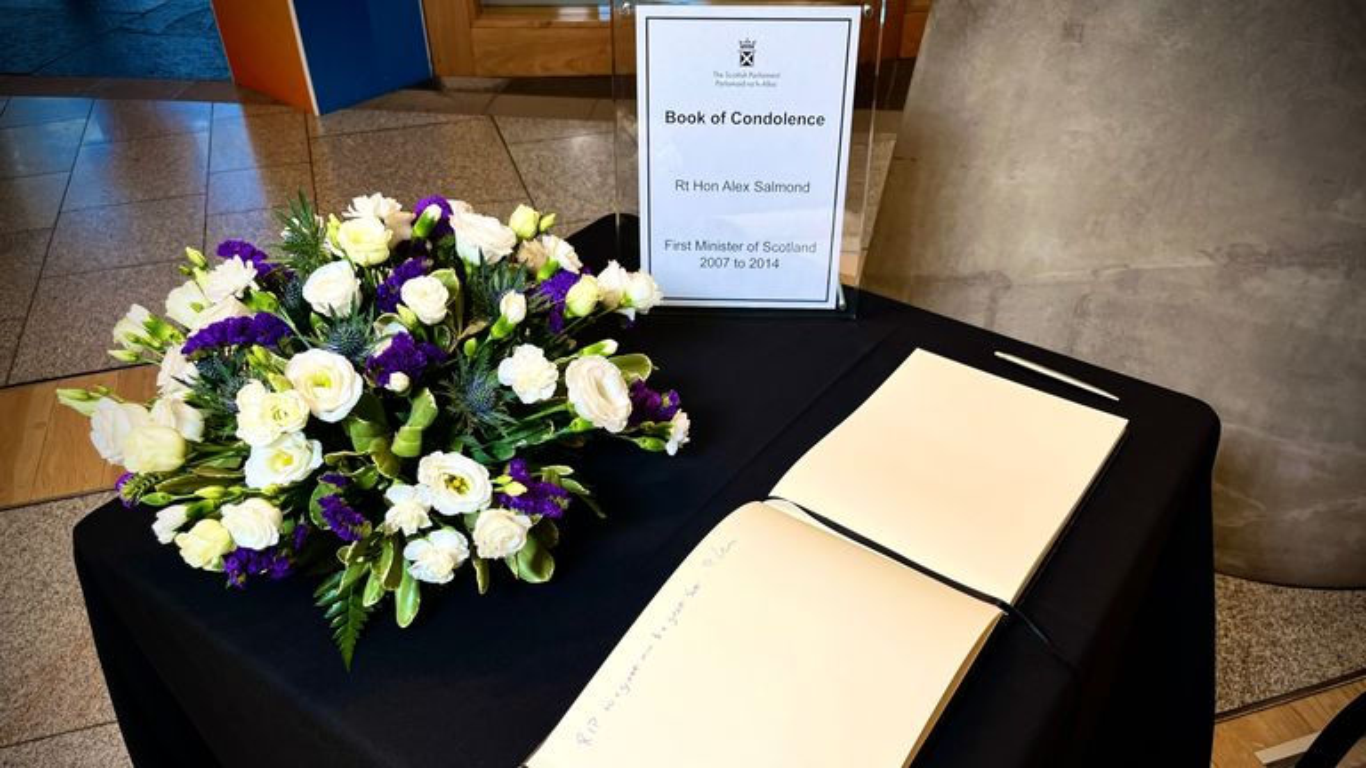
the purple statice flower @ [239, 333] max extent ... 82 mm
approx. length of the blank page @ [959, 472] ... 285 mm
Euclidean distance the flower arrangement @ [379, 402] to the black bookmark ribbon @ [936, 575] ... 463 mm
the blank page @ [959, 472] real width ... 194 mm
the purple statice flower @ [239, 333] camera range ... 1077 mm
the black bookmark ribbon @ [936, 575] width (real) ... 6 mm
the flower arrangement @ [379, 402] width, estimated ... 440 mm
